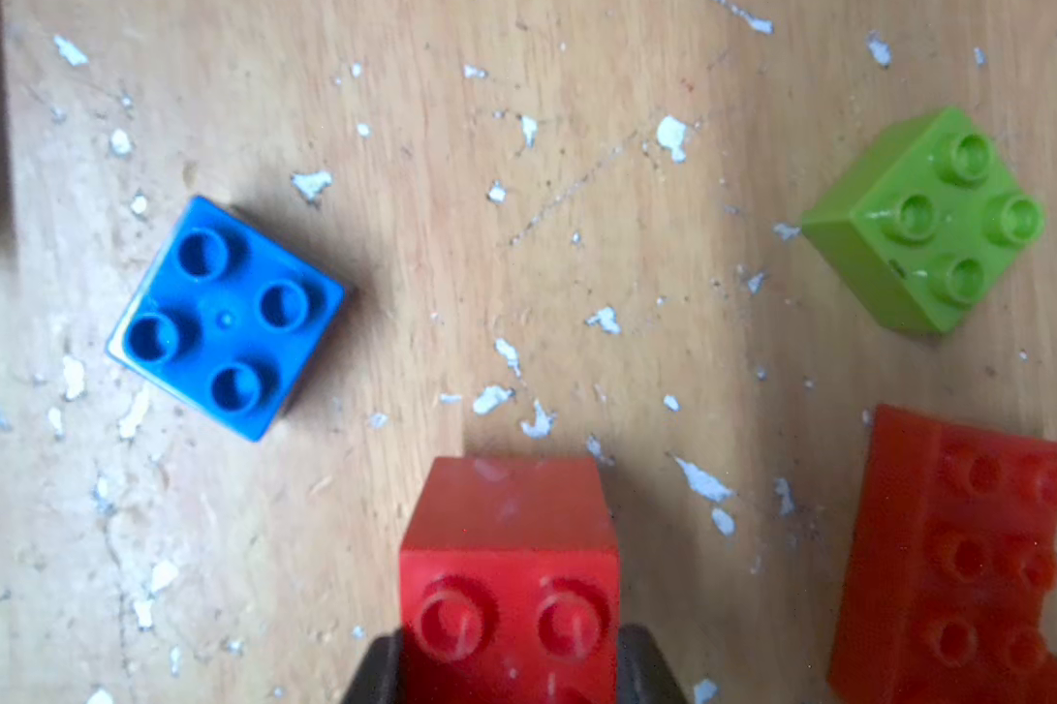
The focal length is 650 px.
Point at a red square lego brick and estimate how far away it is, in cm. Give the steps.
Location: (512, 542)
Opposite edges: (402, 617), (618, 617)
Size in pixels = 618 − 402 = 216 px
True size ≈ 2.9 cm
Depth = focal length × true size ÷ size in pixels = 650 × 2.9 ÷ 216 = 8.7 cm
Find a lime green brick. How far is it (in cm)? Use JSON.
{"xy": [925, 220], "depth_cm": 12.6}
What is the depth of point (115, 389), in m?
0.133
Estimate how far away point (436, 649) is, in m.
0.087
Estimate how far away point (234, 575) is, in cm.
13.7
